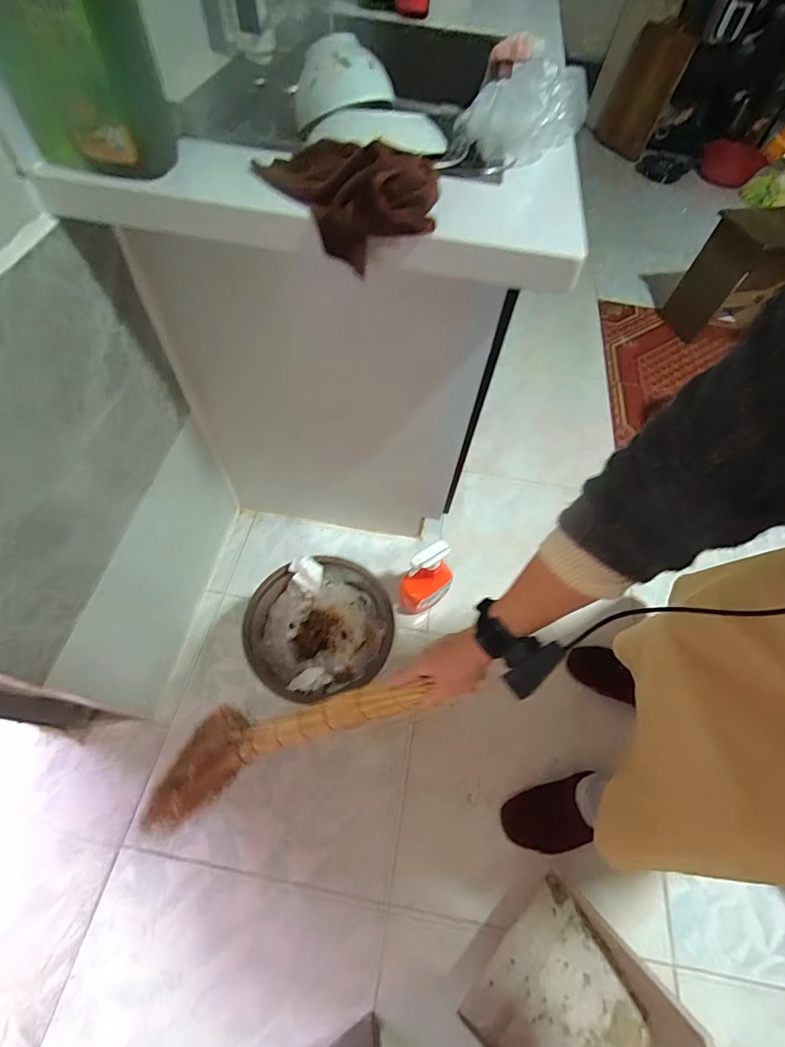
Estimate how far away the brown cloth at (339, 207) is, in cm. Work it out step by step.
Opposite edges: (254, 174), (438, 176)
True size: about 19.5 cm
Apparent size = sqrt((438 - 254)^2 + (176 - 174)^2) = 184 px
Focal length: about 430 px
Depth = focal length * true size / apparent size = 430 * 19.5 / 184 = 45.6 cm
